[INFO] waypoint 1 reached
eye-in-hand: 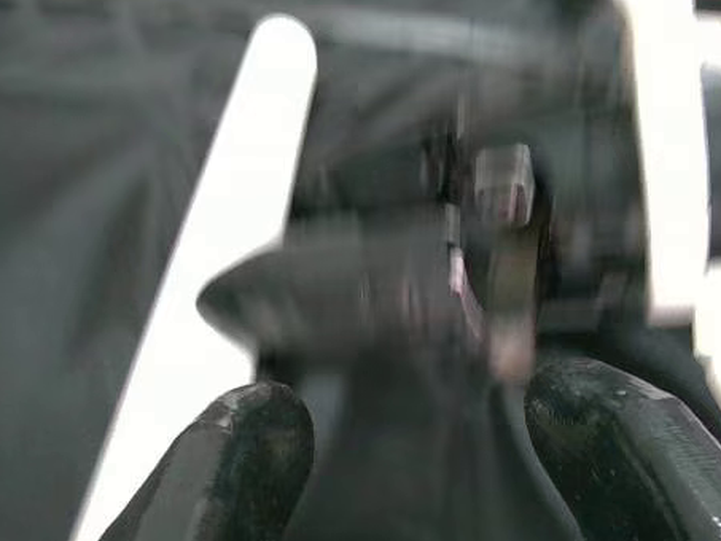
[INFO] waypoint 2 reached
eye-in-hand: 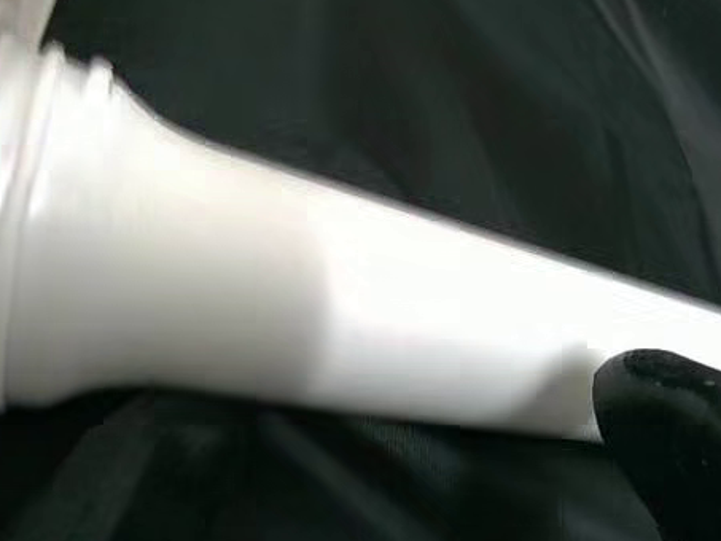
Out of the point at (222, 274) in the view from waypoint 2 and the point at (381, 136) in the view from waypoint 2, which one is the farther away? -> The point at (381, 136) in the view from waypoint 2.
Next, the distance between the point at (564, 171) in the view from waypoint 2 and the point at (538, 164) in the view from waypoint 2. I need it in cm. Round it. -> 1 cm.
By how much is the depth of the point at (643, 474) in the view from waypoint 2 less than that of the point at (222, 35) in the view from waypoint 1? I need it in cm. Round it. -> 17 cm.
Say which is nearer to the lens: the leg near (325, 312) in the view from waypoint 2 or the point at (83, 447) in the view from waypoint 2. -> The point at (83, 447) in the view from waypoint 2.
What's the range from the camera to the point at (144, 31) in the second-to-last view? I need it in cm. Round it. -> 25 cm.
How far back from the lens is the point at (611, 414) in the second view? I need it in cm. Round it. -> 9 cm.
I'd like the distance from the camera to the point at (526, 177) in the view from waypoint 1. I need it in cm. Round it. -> 12 cm.
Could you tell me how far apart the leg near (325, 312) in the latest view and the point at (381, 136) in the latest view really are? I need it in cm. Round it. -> 8 cm.
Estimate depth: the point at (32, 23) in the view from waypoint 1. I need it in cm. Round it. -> 26 cm.
